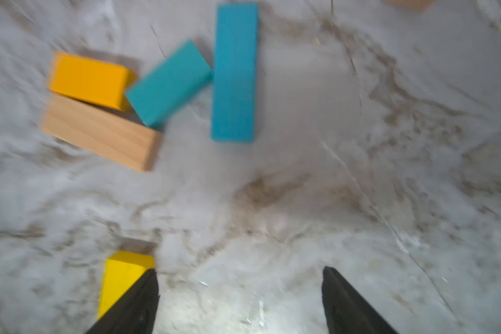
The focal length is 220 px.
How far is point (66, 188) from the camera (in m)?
0.171
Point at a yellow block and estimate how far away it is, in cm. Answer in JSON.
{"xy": [89, 80], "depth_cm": 15.8}
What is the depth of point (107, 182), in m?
0.167
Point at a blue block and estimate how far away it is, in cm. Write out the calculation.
Location: (236, 16)
Edges: (214, 71), (255, 72)
Size in the image = sqrt((255 - 214)**2 + (72 - 71)**2) = 41 px
Physical size ~ 2.8 cm
Depth = focal length * physical size / size in the image = 220 * 2.8 / 41 = 15.0 cm
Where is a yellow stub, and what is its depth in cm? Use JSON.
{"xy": [128, 265], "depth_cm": 14.7}
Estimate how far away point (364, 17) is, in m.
0.151
